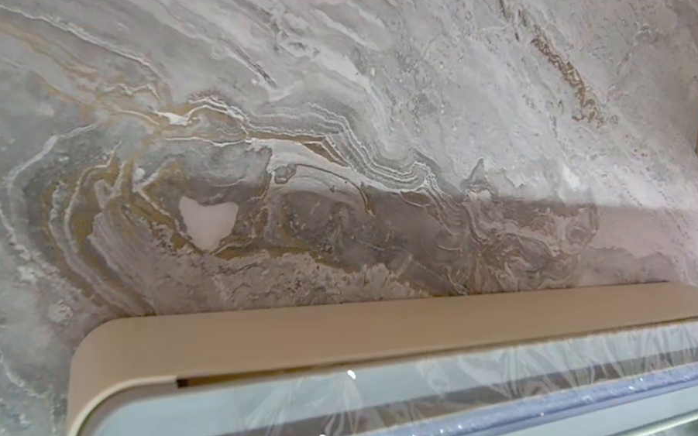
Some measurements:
Seen from the camera, pixel <592, 176> lies at a depth of 293 millimeters.
Of pixel <312, 35> and pixel <605, 46>, the shallower in depth is pixel <312, 35>.
Looking through the camera, pixel <420, 372> is about 174 millimeters away.
